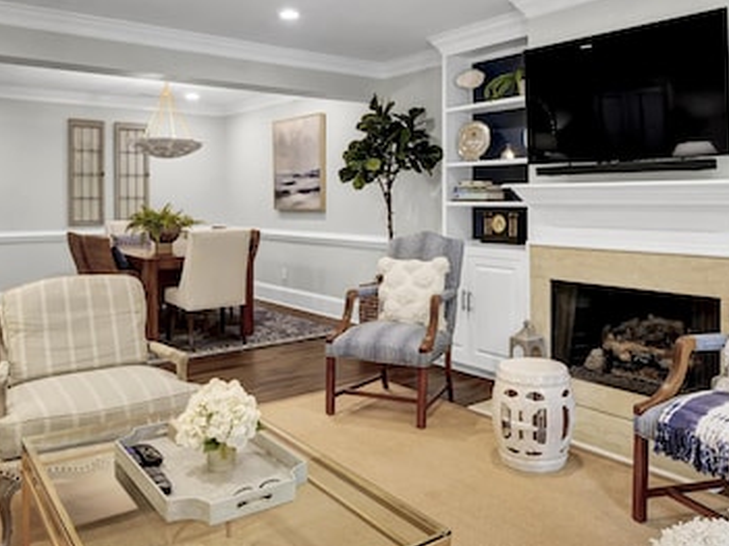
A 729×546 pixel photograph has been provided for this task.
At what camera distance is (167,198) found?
858 cm

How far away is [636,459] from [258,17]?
340 cm

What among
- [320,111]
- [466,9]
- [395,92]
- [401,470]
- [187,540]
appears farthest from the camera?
[320,111]

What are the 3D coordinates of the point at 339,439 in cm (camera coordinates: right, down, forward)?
(-11, 83, 353)

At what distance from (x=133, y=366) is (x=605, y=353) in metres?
2.55

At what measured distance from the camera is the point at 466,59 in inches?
190

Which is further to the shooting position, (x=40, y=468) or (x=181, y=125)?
(x=181, y=125)

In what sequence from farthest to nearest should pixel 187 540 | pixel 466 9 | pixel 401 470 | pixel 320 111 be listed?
pixel 320 111 → pixel 466 9 → pixel 401 470 → pixel 187 540

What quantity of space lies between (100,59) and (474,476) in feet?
11.4

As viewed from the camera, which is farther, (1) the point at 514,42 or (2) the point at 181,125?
(2) the point at 181,125

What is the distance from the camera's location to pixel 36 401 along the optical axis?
263cm

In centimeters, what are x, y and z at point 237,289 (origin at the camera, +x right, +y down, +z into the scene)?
(-105, 12, 585)

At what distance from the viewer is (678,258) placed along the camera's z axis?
3223 millimetres

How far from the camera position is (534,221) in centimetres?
398

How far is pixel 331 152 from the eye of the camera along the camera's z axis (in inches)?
269

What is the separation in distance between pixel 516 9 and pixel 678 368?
251 centimetres

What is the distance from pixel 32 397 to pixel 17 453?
0.26 meters

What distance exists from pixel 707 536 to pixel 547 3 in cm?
350

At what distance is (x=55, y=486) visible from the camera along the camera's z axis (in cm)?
209

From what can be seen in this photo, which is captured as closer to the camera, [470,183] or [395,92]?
[470,183]

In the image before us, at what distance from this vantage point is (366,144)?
17.1 ft

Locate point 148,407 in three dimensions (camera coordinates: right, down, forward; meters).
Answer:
(-0.82, 0.51, 2.74)

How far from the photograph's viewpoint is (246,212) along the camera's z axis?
8448 mm
